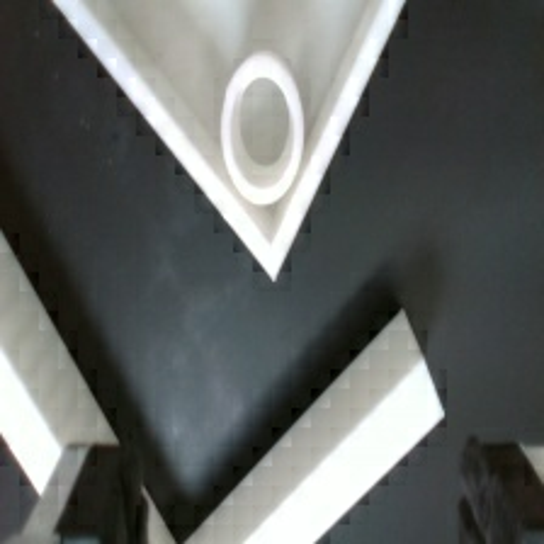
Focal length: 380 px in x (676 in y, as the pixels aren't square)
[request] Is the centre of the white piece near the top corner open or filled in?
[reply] Its centre is open, like a ring.
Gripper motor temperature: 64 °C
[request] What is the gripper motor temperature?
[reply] 64 °C
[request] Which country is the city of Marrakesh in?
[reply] Morocco
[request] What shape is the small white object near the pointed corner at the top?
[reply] An oval ring
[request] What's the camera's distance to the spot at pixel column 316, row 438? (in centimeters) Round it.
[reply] 19 centimetres
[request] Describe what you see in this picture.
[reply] A dark surface holds several white pieces with straight edges, including a pointed corner with a ring at the top, and parts of a gripper show at the bottom edge.
